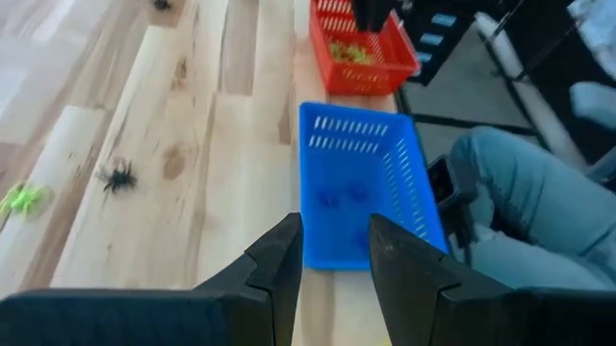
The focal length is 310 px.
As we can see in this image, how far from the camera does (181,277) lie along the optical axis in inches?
9.56

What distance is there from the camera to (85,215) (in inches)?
9.85

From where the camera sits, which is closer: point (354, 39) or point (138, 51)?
point (138, 51)

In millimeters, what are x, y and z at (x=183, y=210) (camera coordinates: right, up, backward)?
(-111, -30, -271)

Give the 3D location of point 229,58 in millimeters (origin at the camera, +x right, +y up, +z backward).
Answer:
(-100, 146, -385)

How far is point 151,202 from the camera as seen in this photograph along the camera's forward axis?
26.9cm

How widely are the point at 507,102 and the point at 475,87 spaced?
0.23 meters

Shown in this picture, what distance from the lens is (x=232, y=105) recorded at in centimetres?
34.7

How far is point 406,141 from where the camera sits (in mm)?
307

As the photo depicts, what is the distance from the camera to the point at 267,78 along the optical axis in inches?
15.04

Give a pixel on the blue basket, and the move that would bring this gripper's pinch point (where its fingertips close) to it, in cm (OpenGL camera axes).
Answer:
(361, 192), offset (4.2, 0.2, -21.2)

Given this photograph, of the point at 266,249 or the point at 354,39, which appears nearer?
the point at 266,249

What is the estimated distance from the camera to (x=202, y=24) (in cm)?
40.8

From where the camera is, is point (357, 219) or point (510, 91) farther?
point (510, 91)

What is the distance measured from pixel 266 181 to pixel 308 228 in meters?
0.09

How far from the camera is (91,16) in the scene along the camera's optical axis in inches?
14.52

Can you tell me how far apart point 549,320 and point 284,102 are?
352 mm

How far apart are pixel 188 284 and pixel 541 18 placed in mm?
2795
